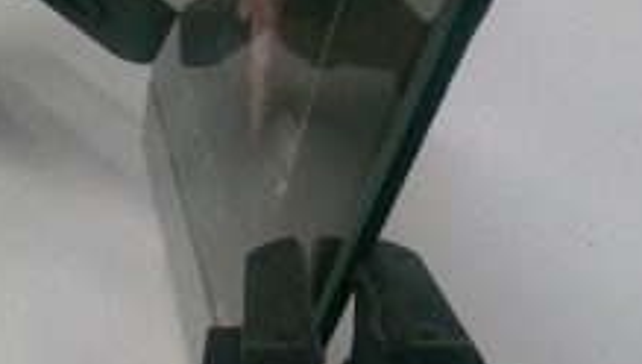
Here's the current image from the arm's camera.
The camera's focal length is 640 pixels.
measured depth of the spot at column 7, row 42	31.0 cm
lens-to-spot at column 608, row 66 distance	31.5 cm
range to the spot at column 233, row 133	16.8 cm
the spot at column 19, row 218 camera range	22.2 cm
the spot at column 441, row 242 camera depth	22.3 cm
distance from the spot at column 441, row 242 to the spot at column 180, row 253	8.9 cm
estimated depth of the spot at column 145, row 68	29.7 cm
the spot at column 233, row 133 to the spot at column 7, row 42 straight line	20.1 cm
